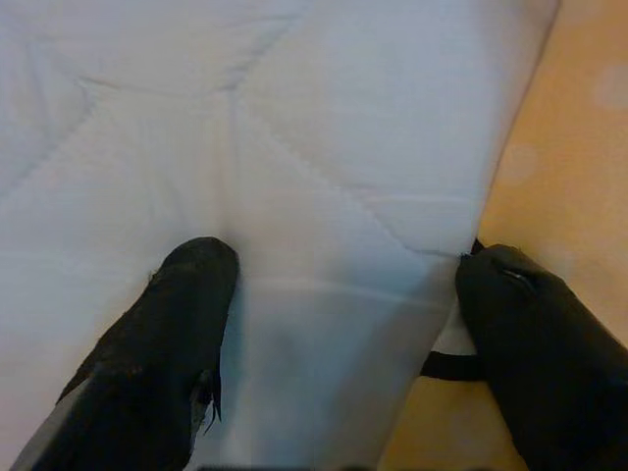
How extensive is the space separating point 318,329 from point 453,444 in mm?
40

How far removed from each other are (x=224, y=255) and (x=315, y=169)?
0.032 meters

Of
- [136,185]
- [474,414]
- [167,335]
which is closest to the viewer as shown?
[167,335]

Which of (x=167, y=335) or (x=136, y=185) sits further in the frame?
(x=136, y=185)

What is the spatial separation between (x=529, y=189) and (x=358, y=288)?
4.8cm

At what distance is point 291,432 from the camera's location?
9.7 cm

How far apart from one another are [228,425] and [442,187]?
0.080 m

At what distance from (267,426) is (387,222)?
0.058 meters

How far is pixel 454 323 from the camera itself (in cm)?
9.4

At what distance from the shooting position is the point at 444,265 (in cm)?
10.3

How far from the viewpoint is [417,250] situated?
4.07 inches

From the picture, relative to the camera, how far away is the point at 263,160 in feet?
0.341

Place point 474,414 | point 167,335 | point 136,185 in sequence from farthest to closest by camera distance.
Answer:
1. point 136,185
2. point 474,414
3. point 167,335

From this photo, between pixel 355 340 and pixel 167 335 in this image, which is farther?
pixel 355 340

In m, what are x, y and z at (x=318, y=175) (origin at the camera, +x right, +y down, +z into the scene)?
(0.000, -0.016, 0.103)

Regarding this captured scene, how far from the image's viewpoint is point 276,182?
10.4 cm

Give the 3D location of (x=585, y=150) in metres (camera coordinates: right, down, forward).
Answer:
(0.060, -0.019, 0.090)

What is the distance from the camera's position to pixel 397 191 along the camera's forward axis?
100mm

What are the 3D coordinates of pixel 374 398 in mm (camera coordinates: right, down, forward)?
(14, 40, 99)

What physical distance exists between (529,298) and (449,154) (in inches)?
1.63

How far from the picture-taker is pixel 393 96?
0.099 m

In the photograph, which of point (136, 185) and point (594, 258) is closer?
point (594, 258)

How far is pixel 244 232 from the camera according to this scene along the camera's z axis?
4.17 inches
